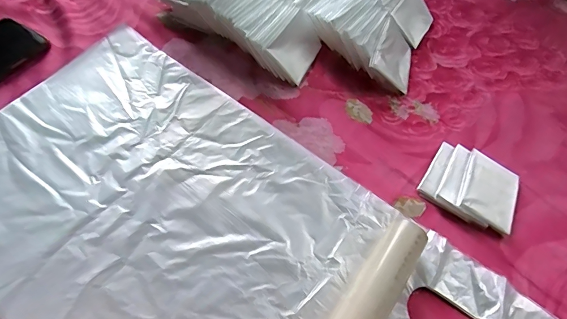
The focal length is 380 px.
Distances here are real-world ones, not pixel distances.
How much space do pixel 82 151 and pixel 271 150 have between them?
0.201 m

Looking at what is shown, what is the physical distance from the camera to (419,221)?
412mm

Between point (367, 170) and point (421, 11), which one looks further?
point (421, 11)

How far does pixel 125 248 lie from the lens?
1.172 feet

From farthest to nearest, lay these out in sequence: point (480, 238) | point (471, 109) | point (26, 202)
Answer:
point (471, 109) > point (480, 238) > point (26, 202)

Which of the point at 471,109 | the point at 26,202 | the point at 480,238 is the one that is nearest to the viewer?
the point at 26,202

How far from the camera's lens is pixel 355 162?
444mm

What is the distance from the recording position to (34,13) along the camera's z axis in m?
0.492

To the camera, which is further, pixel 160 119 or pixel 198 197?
pixel 160 119

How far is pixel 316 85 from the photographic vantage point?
0.493 m

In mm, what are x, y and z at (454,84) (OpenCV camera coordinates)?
(236, -104, 527)

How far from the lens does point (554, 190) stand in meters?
0.455

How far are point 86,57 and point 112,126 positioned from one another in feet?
0.337

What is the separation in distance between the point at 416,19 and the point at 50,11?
49.6 cm

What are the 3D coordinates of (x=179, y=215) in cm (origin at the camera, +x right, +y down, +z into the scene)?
(-10.4, 5.7, 38.2)

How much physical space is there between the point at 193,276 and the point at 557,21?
683 mm

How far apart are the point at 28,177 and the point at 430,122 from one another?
1.514 feet

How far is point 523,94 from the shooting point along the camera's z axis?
532mm

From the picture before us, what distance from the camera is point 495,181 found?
0.431 m

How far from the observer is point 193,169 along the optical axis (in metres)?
0.409

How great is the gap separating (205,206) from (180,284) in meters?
0.079

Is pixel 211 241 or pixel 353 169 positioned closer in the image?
pixel 211 241

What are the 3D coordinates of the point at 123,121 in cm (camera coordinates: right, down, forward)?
(-17.9, -4.3, 42.8)
